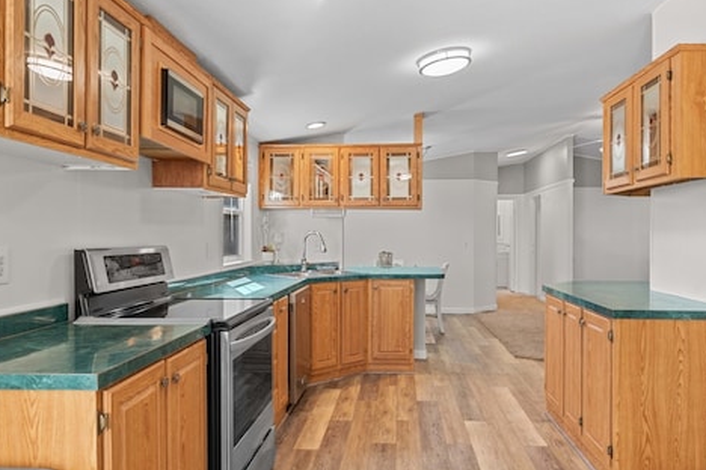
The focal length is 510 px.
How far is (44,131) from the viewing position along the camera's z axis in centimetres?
154

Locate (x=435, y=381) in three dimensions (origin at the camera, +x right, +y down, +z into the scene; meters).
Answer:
(0.70, 1.25, 4.32)

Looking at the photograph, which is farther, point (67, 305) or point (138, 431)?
point (67, 305)

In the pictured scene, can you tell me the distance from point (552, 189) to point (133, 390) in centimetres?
817

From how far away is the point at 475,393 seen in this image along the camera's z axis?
3.99 m

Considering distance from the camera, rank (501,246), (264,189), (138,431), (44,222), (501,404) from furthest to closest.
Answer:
(501,246) > (264,189) > (501,404) > (44,222) > (138,431)

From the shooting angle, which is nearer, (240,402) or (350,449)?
(240,402)

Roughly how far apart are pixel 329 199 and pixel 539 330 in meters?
3.41

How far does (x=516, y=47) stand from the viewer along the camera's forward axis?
3.45 meters

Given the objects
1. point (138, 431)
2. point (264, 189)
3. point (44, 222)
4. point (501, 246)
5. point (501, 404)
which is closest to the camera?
point (138, 431)

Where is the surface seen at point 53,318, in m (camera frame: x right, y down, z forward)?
(-1.20, 0.33, 2.07)

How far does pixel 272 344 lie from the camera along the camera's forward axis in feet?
9.62

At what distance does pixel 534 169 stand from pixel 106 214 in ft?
27.6

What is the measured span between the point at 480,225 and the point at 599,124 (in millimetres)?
2262

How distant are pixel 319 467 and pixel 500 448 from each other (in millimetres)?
1076

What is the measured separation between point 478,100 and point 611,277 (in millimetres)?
4910

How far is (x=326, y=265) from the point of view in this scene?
511cm

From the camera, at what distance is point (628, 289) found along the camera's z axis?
3.16m

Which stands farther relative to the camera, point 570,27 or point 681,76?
point 570,27

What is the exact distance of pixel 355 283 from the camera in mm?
4438

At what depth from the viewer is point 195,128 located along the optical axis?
266 centimetres

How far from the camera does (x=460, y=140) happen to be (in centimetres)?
690

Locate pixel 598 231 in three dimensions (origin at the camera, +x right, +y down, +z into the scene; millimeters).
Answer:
(3966, -62, 8084)
